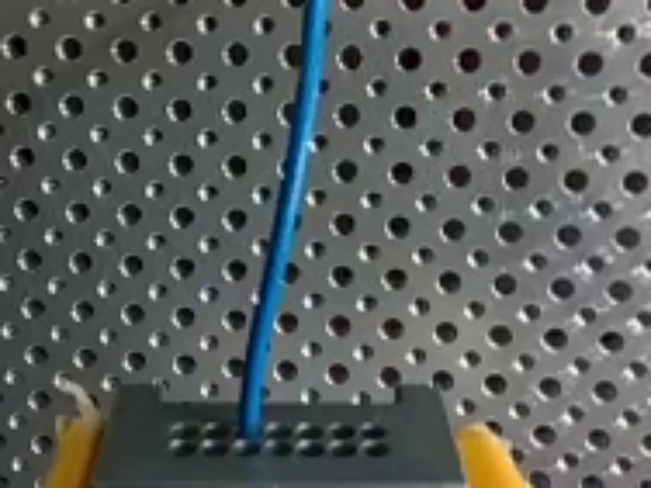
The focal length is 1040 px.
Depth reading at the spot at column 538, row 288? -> 38.7 centimeters.
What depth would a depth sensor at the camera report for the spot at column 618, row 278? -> 38.4 centimeters.
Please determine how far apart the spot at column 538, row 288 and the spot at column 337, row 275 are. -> 7.4 centimeters.
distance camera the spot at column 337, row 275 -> 39.7 centimeters.
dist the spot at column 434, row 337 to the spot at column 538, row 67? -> 10.5 centimeters.
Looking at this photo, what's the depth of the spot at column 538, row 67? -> 36.5 centimeters.
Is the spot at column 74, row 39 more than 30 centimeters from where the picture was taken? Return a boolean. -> True
